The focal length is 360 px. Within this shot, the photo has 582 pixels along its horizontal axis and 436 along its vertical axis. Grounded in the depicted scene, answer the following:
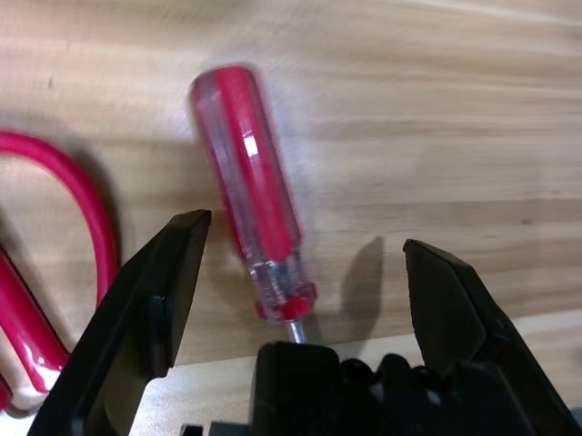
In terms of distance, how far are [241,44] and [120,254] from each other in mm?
82

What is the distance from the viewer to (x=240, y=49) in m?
0.120

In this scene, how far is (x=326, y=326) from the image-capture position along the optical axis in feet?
0.453

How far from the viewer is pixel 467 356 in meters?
0.081

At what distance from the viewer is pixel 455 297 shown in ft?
0.290

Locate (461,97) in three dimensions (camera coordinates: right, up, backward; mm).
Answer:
(70, 50, -141)

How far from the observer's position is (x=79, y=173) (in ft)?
0.357

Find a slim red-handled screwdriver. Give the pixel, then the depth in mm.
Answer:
(255,219), 111 mm

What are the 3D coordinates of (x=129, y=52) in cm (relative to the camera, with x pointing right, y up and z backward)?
(-5.0, 5.4, -11.3)

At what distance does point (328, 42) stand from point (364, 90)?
0.070 feet

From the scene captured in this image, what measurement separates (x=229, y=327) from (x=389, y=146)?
90 mm

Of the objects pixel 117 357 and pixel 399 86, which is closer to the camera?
pixel 117 357

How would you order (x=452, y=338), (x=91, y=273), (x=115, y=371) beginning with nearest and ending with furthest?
(x=115, y=371)
(x=452, y=338)
(x=91, y=273)

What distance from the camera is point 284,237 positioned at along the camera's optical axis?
115 millimetres

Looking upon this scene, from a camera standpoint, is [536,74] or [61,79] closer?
[61,79]

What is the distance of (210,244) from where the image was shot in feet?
0.408

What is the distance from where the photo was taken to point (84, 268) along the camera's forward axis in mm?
115

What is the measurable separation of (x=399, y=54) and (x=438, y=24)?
0.068ft
